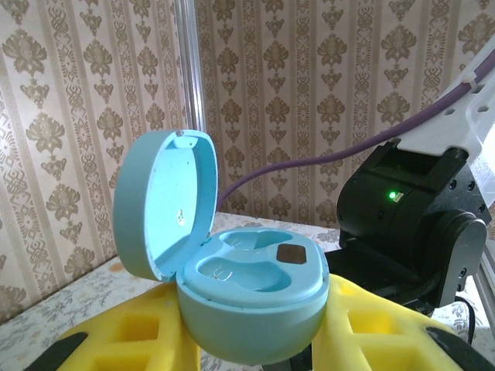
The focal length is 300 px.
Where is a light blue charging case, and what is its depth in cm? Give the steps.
Position in the image: (251, 304)
Opposite edges: (124, 161), (307, 344)
Apparent size = sqrt((307 - 124)^2 + (344 - 161)^2) = 259 px
Real size: about 5.9 cm
Depth = focal length * real size / apparent size = 300 * 5.9 / 259 = 6.8 cm
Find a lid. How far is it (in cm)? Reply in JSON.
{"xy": [167, 182], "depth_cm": 9.0}
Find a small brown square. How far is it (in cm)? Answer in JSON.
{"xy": [292, 254], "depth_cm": 8.8}
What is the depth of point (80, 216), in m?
0.622
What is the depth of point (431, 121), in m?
0.208
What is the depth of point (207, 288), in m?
0.067
